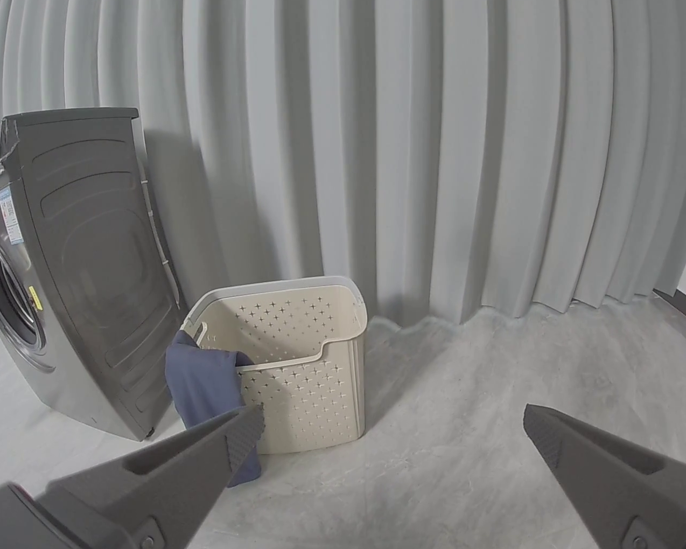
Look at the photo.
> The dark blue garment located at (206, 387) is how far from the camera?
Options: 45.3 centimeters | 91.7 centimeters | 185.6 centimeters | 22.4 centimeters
45.3 centimeters
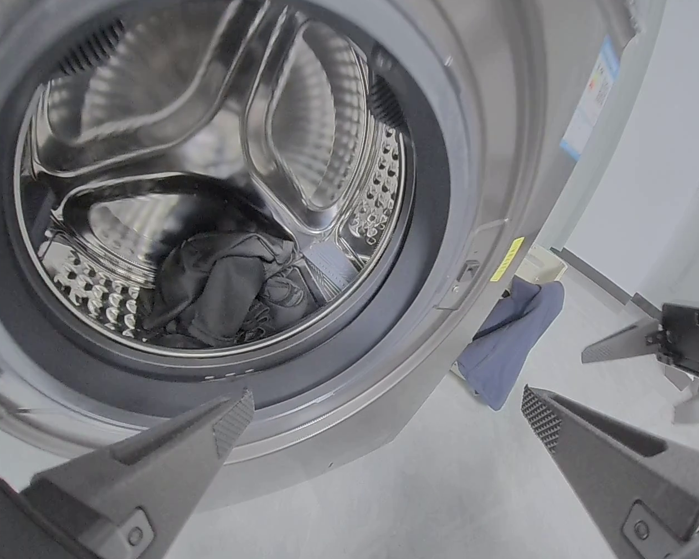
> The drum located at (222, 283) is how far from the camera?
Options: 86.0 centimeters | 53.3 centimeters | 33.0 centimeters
33.0 centimeters
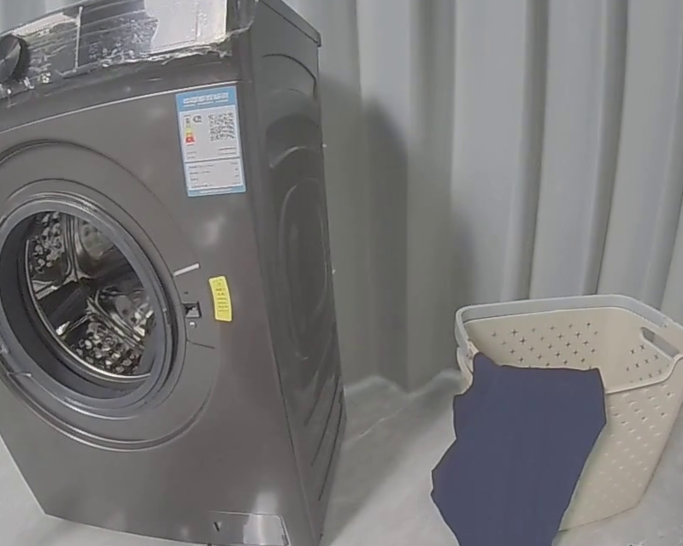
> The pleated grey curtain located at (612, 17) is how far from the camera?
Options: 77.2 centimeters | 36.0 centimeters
77.2 centimeters
